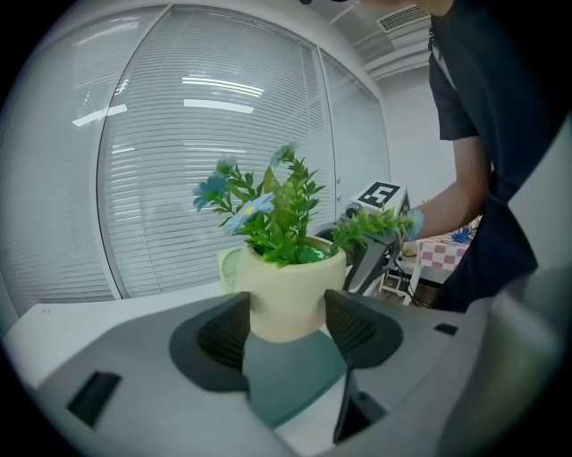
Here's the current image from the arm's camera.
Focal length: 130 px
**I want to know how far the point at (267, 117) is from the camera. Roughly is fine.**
42 cm

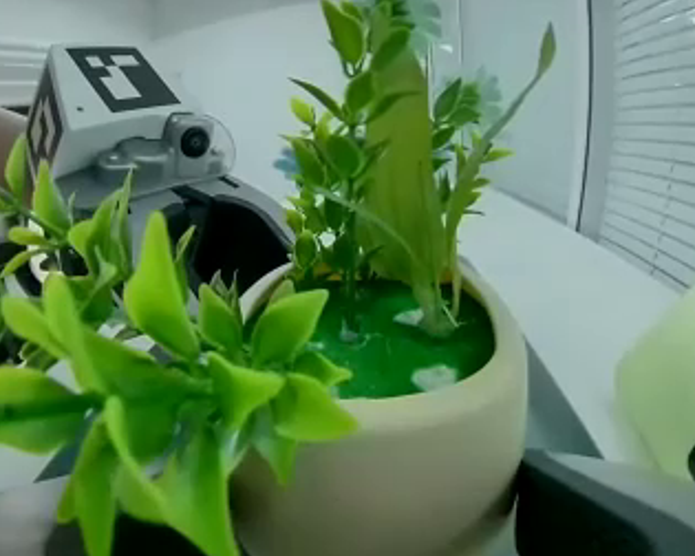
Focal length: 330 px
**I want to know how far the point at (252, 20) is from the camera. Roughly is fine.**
265 cm

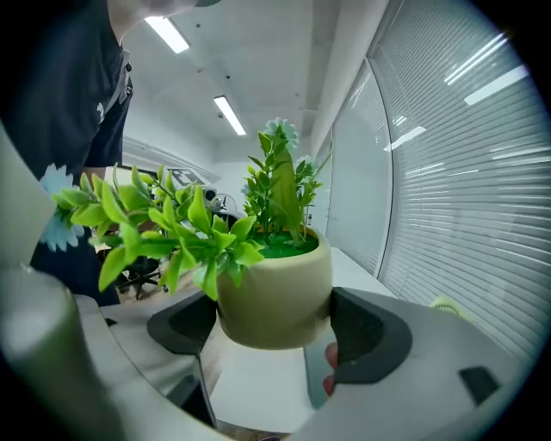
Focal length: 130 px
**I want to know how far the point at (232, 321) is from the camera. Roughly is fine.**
8 cm

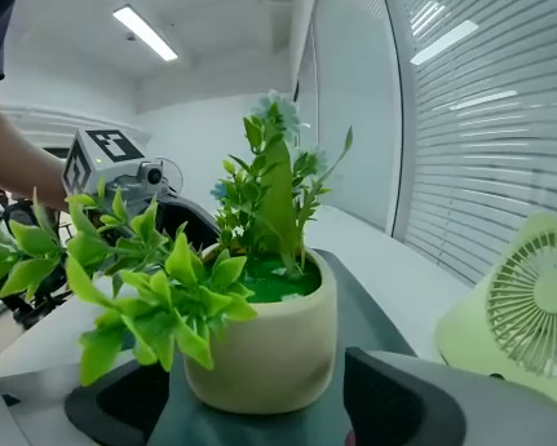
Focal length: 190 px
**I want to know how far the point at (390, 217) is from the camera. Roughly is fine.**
54 cm

